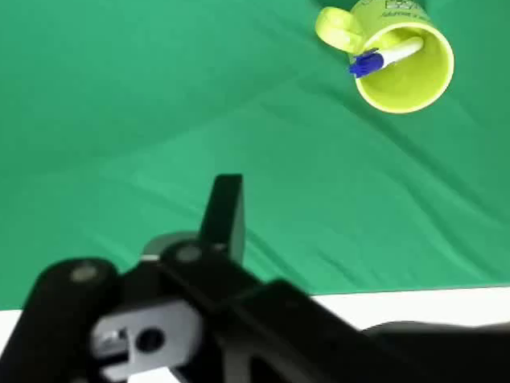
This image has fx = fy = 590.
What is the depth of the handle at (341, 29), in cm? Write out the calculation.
Real span ≈ 4.5 cm
Edge pixels: (317, 19), (363, 39)
Span in pixels = √((363 - 317)² + (39 - 19)²) = 50 px
Depth = focal length × real span / span in pixels = 590 × 4.5 / 50 = 53.1 cm
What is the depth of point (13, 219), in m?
0.692
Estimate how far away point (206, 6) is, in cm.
57.5
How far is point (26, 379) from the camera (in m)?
0.083
